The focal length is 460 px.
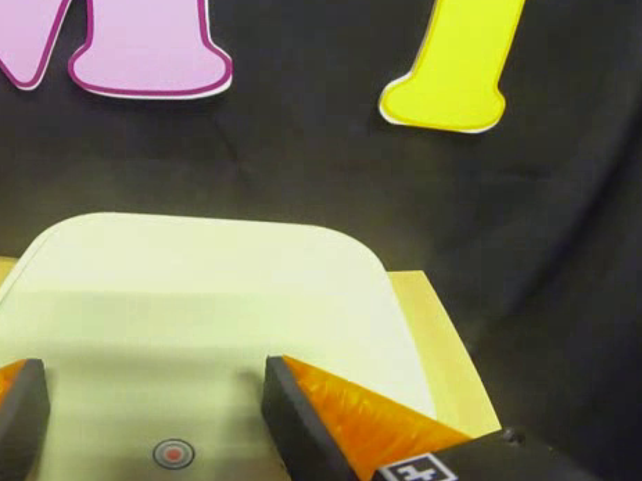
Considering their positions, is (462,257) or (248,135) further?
(462,257)

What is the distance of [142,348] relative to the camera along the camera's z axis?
0.174 metres

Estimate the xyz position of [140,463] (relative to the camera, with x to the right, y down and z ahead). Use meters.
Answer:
(-0.053, 0.091, 0.129)

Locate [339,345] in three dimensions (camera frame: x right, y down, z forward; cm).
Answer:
(1.1, 5.4, 20.1)

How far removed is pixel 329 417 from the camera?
12.3 cm

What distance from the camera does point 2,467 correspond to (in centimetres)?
7.6

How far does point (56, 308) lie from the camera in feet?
0.584

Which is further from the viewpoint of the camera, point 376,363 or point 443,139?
point 443,139

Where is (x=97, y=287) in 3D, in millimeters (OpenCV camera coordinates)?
(-107, 29, 197)

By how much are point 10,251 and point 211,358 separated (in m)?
0.506

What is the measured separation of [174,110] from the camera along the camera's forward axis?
1.216 ft

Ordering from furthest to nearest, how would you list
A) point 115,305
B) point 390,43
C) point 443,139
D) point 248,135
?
1. point 443,139
2. point 248,135
3. point 390,43
4. point 115,305

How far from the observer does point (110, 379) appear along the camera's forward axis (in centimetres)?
15.6

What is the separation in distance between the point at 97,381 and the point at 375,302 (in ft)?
0.458

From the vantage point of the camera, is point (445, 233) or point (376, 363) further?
point (445, 233)

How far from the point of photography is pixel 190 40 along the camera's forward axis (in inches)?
12.68

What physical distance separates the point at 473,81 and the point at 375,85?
0.112 meters

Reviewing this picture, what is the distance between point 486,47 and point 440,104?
8.5 cm

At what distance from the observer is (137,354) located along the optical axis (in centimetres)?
17.1

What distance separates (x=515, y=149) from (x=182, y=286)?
448 mm

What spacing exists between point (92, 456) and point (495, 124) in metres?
0.493

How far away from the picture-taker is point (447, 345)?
22.07 inches

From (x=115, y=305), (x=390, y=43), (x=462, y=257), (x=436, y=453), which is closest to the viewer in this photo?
(x=436, y=453)
